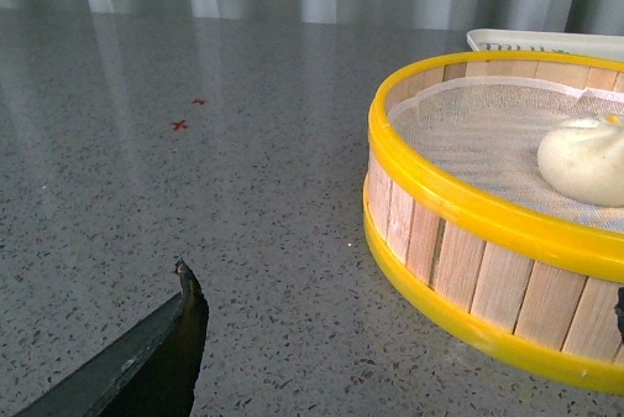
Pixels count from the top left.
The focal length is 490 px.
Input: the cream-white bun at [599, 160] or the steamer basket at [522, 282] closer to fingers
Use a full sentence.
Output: Out of the cream-white bun at [599, 160] and the steamer basket at [522, 282], the TCP is closer to the steamer basket.
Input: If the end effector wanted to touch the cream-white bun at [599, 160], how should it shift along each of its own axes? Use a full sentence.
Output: In the end effector's frame, the offset from the fingertips to the cream-white bun at [599, 160] is 106 mm right, 34 mm down and 137 mm forward.
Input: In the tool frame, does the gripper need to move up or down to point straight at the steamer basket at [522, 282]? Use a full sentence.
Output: For pointing at the steamer basket at [522, 282], the required vertical shift in the end effector's frame is down.
